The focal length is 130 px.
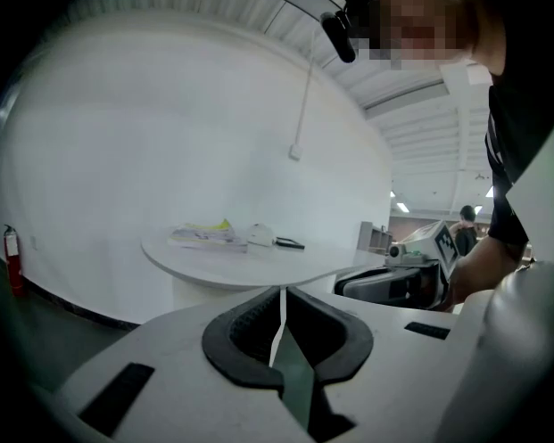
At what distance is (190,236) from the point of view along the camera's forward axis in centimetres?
29.4

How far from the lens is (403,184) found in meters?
2.891

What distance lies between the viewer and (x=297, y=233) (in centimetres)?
94.3

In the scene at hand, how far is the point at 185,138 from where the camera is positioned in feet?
1.854

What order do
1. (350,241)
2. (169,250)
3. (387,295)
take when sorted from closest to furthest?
(387,295), (169,250), (350,241)

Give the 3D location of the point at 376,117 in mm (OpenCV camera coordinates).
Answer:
(1264, -1350, 1224)

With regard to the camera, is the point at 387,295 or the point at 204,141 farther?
the point at 204,141

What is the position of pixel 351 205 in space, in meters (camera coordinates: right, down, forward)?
(0.737, -0.161, 1.234)

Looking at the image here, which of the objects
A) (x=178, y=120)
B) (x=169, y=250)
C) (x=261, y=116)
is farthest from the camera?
(x=261, y=116)

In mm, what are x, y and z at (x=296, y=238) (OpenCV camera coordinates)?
(139, 120, 941)

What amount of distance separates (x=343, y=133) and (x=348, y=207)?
75.3cm

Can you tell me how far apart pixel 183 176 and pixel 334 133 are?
4.108 ft

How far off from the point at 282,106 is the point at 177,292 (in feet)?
3.883

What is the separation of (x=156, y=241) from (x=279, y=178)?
2.415 ft

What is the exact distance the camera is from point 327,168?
103.9 centimetres

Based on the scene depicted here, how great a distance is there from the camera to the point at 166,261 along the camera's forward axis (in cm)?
17.5

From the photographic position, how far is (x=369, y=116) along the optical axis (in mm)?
1300

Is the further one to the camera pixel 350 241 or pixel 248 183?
pixel 350 241

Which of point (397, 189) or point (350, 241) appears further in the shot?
point (397, 189)

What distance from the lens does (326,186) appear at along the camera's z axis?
1.044 m

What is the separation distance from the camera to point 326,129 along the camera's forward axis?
1014 millimetres

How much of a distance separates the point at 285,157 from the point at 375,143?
1607mm

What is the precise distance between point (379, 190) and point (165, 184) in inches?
88.01
